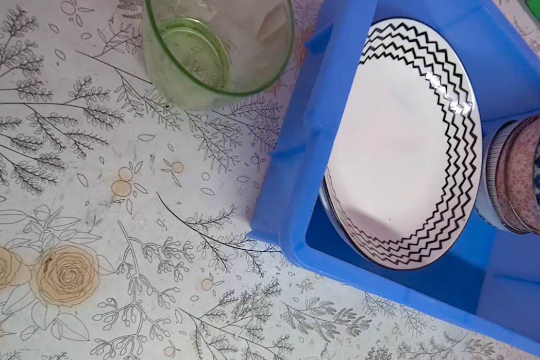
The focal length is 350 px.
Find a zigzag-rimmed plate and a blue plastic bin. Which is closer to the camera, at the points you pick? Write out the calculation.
Zigzag-rimmed plate: at (403, 173), depth ≈ 35.1 cm
Blue plastic bin: at (502, 283), depth ≈ 43.2 cm
Comparison: 35.1 < 43.2
Closer: zigzag-rimmed plate
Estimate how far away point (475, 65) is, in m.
0.341
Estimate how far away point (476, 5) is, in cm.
28.2
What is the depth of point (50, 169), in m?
0.228
